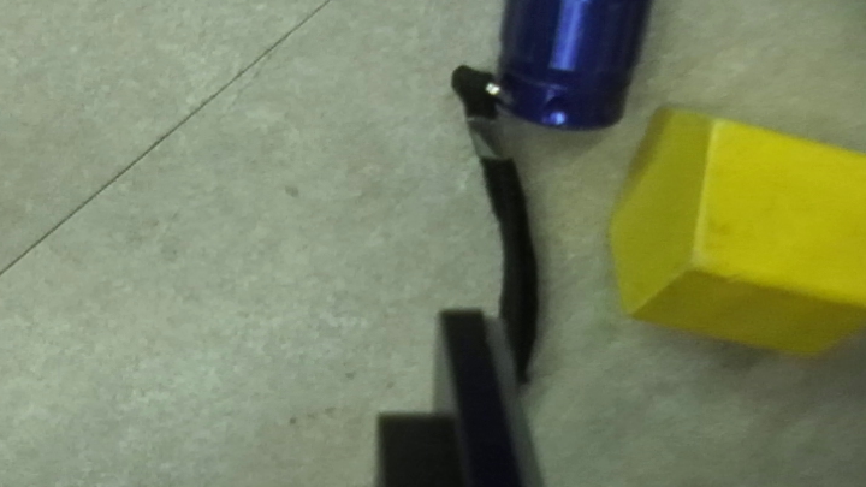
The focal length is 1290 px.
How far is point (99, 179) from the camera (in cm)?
24.7
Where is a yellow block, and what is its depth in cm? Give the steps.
Location: (758, 226)
Edges: (736, 340), (784, 134)
Size in pixels = √((784 − 736)² + (340 − 134)²) = 212 px
Real size ≈ 3.9 cm
Distance from the camera = focal length × real size / size in pixels = 1290 × 3.9 / 212 = 23.7 cm
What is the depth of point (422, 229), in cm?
25.7
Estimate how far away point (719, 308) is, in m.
0.233
